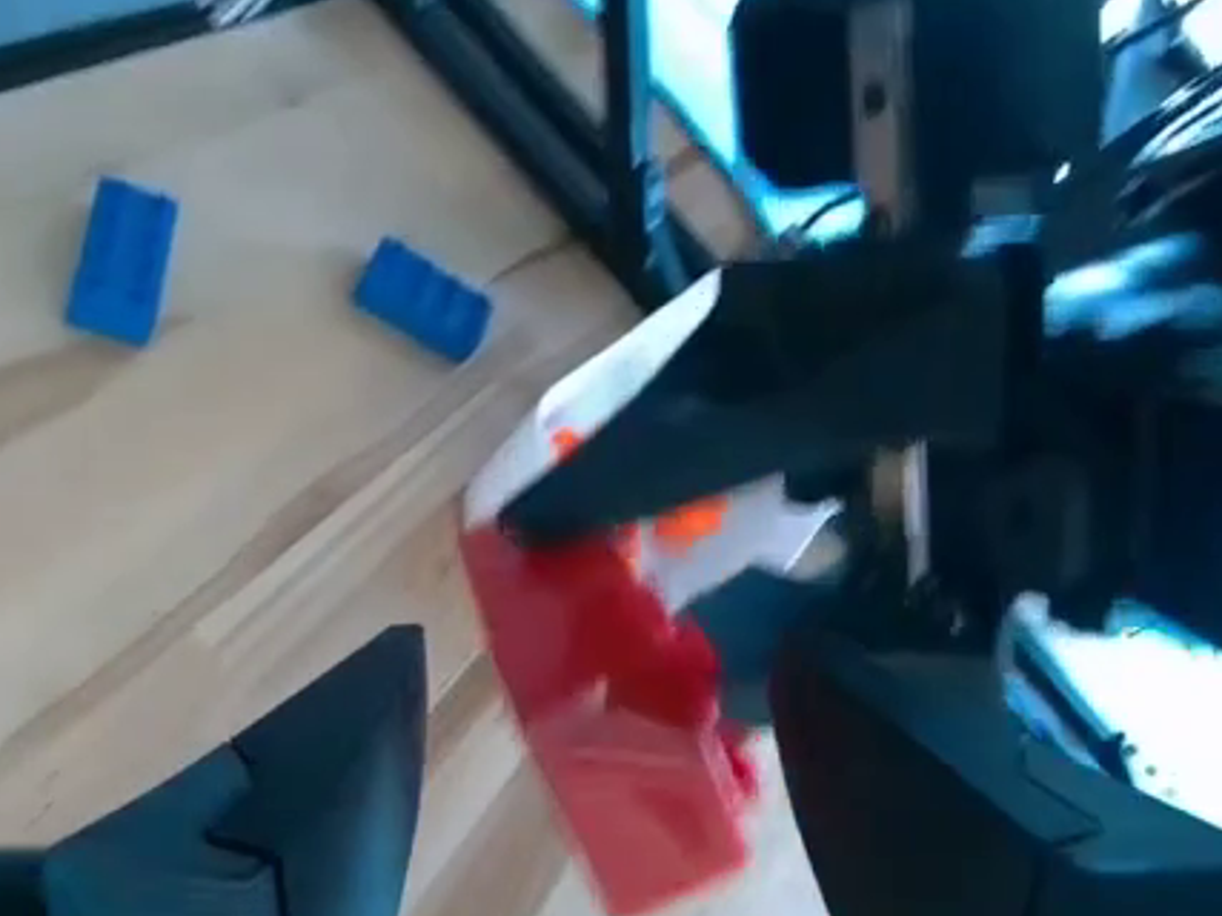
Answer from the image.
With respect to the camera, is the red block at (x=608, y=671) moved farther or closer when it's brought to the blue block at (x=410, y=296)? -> Farther
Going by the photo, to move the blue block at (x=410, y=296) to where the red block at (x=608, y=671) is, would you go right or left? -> Right
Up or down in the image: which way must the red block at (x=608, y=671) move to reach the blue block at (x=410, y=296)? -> Up
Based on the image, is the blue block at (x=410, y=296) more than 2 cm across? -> Yes
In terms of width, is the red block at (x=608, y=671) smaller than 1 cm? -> No
